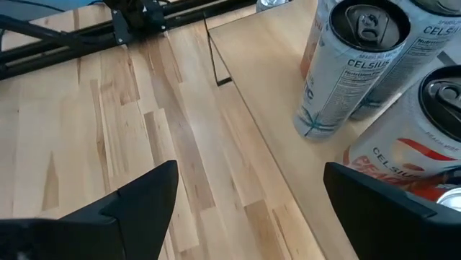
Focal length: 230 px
**Question:** After a horizontal flip of this photo, the gripper would be on which side of the white can near (407,148): right or left?
**Answer:** Right.

**Question:** Relative to the gripper in the camera image, which side does the silver can near (365,32) leave unoccupied, left or right?
**Answer:** Left.

**Question:** Would you disagree or agree with calling it a mistake to say the silver can near (365,32) is left of the gripper from the camera's view?
**Answer:** Agree.

**Question:** Printing this photo line by line beginning at the top, would the silver can near (365,32) start printing later than the white can near (407,148)?
**Answer:** No.

